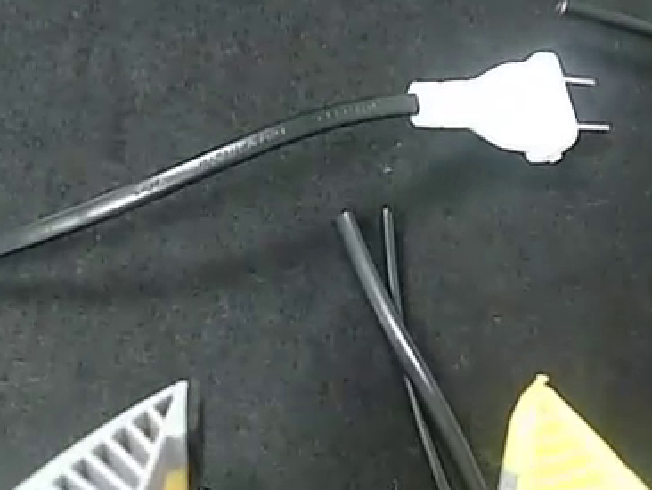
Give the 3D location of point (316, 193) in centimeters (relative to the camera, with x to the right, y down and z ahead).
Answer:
(-0.2, -1.2, 19.2)

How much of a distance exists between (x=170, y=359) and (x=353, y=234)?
5.1 centimetres

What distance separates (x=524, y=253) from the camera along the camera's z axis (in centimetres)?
19.2

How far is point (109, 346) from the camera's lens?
0.578 ft

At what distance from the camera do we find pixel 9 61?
0.196 meters

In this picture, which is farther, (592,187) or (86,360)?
(592,187)

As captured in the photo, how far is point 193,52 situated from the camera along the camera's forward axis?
7.94 inches

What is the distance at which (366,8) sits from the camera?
210 millimetres

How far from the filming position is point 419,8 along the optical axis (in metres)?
0.211

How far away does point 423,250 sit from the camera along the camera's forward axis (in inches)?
7.50

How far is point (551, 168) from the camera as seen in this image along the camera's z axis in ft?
0.656

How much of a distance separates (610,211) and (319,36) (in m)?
0.081

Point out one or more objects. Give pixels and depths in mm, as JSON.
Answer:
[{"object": "loose white two-prong plug", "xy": [499, 107], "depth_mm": 187}]

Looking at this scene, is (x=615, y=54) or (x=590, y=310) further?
(x=615, y=54)

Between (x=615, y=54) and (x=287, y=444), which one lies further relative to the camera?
(x=615, y=54)

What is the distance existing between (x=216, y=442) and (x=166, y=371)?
0.019 m

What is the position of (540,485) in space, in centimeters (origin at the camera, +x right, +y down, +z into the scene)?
(2.6, 3.0, 10.2)
